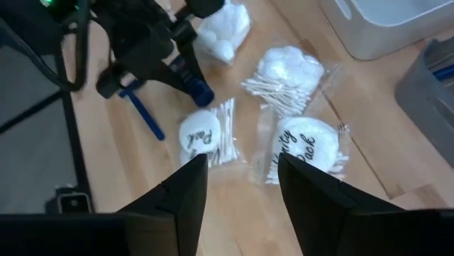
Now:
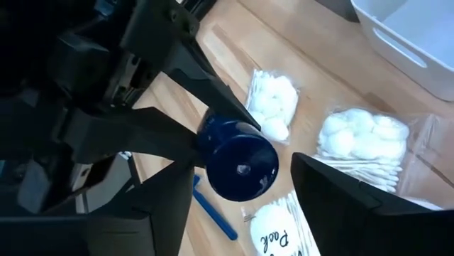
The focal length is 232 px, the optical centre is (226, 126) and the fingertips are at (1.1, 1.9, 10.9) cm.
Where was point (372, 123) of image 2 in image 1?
[301, 59]
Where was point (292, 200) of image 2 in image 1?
[223, 110]
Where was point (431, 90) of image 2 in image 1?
[347, 46]
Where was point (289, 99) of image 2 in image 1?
[241, 26]
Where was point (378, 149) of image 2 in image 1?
[299, 80]
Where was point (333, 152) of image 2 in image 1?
[266, 76]
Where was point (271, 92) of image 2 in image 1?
[228, 16]
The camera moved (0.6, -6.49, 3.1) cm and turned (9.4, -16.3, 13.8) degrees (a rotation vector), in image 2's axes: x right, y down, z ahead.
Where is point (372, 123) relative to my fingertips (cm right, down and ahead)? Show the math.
Match in image 1: (301, 59)
Lens distortion: small
Without the rotation = (301, 59) rotated by (-9.4, 16.3, -13.8) degrees = (361, 67)
Disparity in y = 67 - 123 = -56 px
Pixels from centre = 67 - 126 = -59 px
Depth = (focal length * move down - pixels from centre * move ahead) / disparity = (232 * (-6.49) - (-59) * 3.1) / (-56) = (-1505.68 - (-182.9)) / (-56) = -1322.78 / (-56) = 23.6 cm
Right of the camera ≈ 15.0 cm
Down from the camera ≈ -0.4 cm
Offset = (right, down, depth) - fingertips = (15.0, -0.4, 23.6) - (1.1, 1.9, 10.9) = (13.9, -2.3, 12.7) cm
Is that point where the fingertips would close? no
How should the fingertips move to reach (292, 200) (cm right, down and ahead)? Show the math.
Match in image 1: (223, 110)
Lens distortion: small
Without the rotation = (223, 110) rotated by (-9.4, 16.3, -13.8) degrees = (291, 141)
Disparity in y = 141 - 200 = -59 px
Pixels from centre = 141 - 126 = 15 px
Depth = (focal length * move down - pixels from centre * move ahead) / disparity = (232 * (-6.49) - 15 * 3.1) / (-59) = (-1505.68 - 46.5) / (-59) = -1552.18 / (-59) = 26.3 cm
Right of the camera = (x - centre x) * depth / focal length = (292 - 226) * 26.3 / 232 = 7.5 cm
Down from the camera = (y - centre y) * depth / focal length = (200 - 126) * 26.3 / 232 = 8.4 cm
Offset = (right, down, depth) - fingertips = (7.5, 8.4, 26.3) - (1.1, 1.9, 10.9) = (6.4, 6.5, 15.4) cm
Is that point where the fingertips would close? no
